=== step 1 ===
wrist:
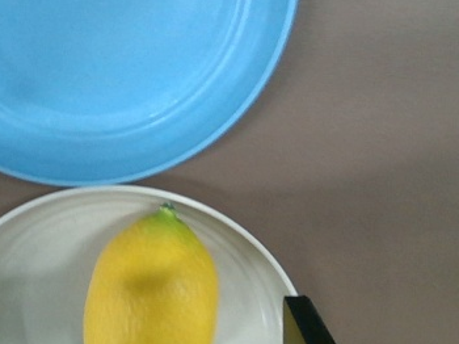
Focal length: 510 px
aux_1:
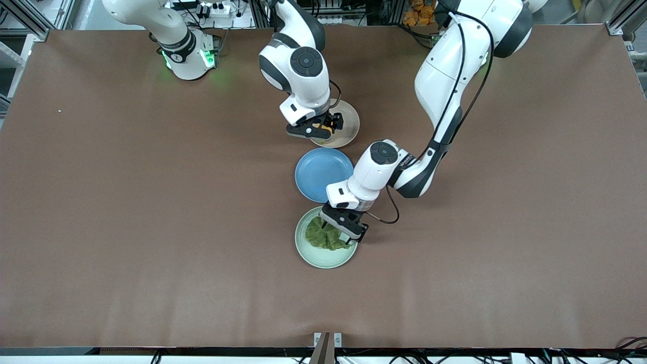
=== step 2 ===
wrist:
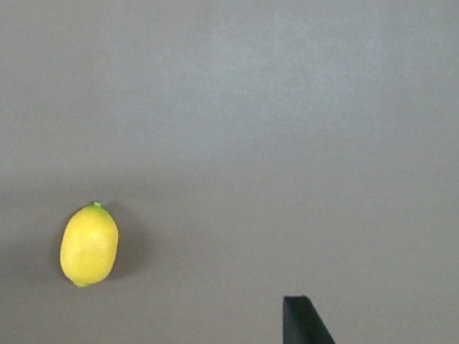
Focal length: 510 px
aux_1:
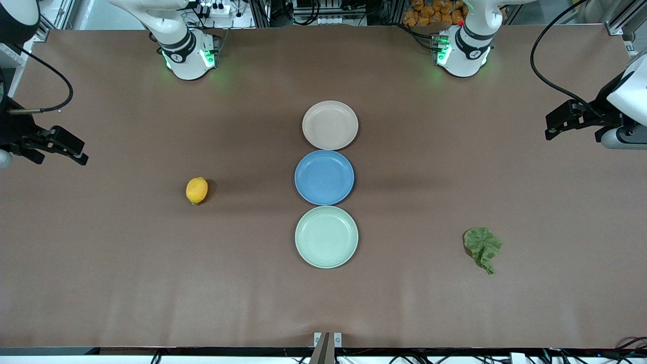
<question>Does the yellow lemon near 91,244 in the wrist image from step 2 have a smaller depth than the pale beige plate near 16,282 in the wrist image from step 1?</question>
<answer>no</answer>
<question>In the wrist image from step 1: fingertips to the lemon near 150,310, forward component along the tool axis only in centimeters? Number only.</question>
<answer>4.8</answer>
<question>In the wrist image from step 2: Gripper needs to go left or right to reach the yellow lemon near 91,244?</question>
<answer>left</answer>
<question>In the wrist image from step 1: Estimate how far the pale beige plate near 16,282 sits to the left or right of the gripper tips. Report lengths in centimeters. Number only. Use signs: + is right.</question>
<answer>-7.0</answer>
